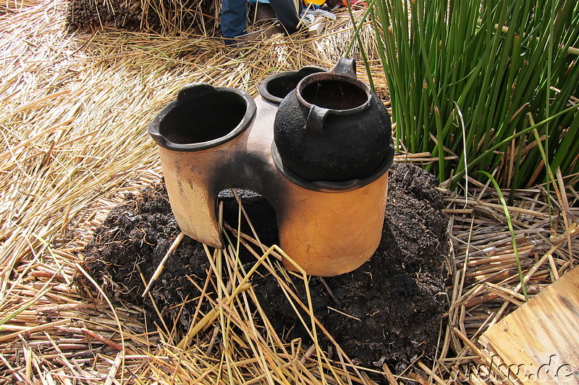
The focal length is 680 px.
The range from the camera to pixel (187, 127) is 1.4 meters.
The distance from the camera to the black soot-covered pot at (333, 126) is 1.1 meters.
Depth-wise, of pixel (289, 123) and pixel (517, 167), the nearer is pixel (289, 123).
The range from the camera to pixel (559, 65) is 1.3 meters.
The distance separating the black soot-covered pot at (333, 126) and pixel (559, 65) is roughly 0.5 meters.
